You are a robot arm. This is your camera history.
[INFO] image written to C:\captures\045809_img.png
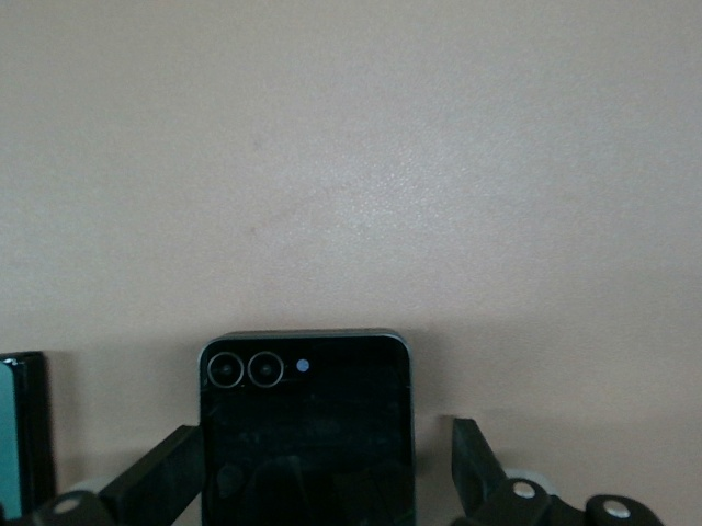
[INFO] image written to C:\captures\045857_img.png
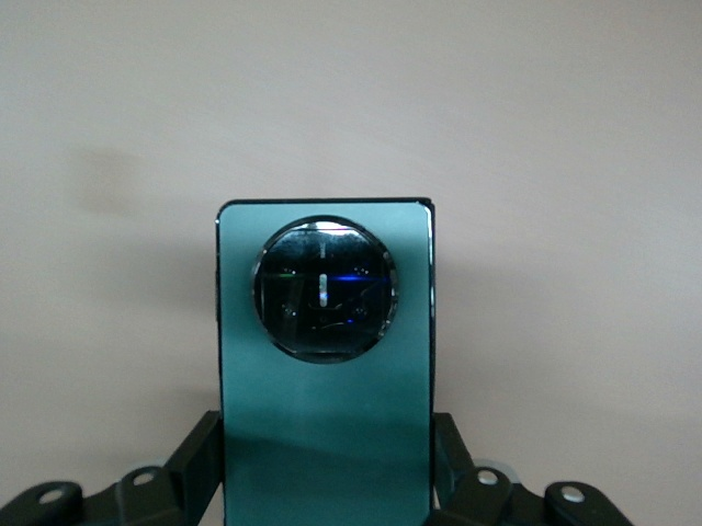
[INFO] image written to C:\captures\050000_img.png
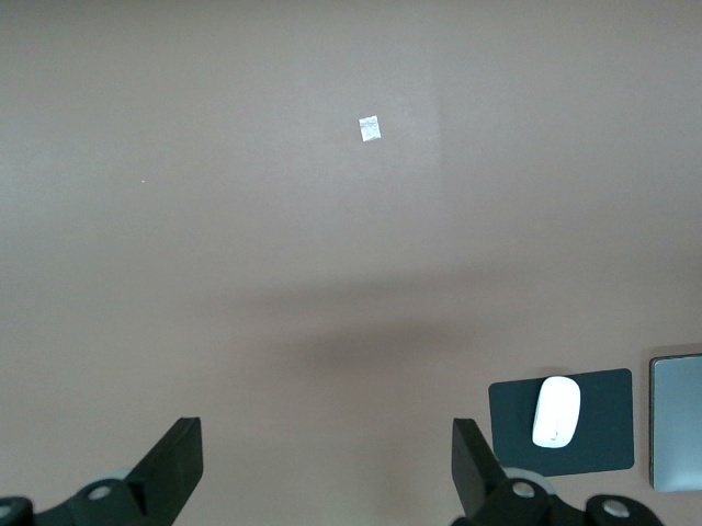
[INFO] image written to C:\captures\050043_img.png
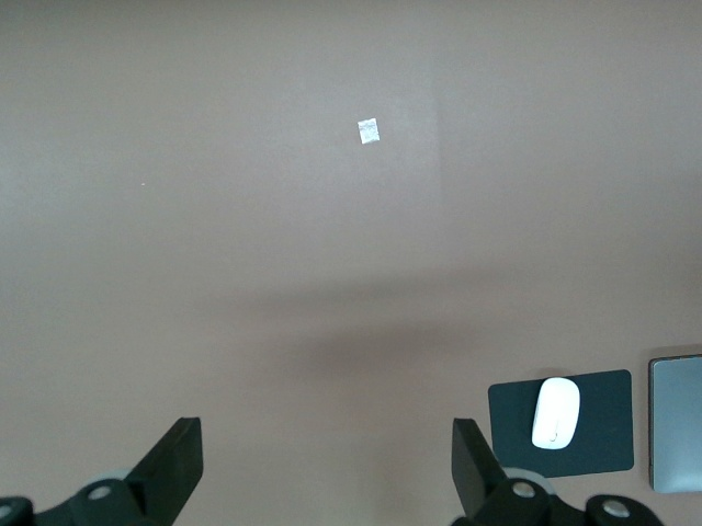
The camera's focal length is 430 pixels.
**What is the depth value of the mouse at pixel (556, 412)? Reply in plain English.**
Roughly 62.1 cm from the viewpoint.

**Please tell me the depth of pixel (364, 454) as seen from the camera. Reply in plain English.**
Estimated at 65.8 cm.

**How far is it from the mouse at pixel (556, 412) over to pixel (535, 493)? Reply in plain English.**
I get 60.0 cm.

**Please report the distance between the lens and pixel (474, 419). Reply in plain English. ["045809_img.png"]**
Close to 15.5 cm.

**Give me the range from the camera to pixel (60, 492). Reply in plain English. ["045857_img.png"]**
10.2 cm, roughly.

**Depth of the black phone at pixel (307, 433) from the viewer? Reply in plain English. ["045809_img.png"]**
I'd estimate 13.9 cm.

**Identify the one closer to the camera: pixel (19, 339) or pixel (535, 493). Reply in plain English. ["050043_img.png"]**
Going with pixel (535, 493).

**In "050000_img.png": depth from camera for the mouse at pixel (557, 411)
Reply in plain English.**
Its depth is about 62.0 cm.

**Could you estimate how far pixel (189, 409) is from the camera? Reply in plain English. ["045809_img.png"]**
About 15.4 cm from the camera.

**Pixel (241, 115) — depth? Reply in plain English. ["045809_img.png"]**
Its depth is about 15.6 cm.

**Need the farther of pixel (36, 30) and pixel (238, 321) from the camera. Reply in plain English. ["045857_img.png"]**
Pixel (36, 30) is further.

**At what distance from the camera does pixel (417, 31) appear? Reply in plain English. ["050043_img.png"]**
Approximately 54.5 cm.

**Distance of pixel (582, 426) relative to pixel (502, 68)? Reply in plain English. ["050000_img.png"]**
That's roughly 53.1 cm.

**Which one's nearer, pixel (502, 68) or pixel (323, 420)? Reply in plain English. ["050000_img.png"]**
That would be pixel (502, 68).

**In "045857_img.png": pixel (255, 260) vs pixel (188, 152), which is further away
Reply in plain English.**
Pixel (188, 152) is deeper.

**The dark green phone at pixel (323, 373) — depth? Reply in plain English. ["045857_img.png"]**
13.3 cm.

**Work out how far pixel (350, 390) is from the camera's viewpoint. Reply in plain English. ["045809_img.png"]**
The camera is 14.0 cm from pixel (350, 390).

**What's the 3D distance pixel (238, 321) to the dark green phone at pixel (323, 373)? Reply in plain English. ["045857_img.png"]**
Approximately 3.1 cm.

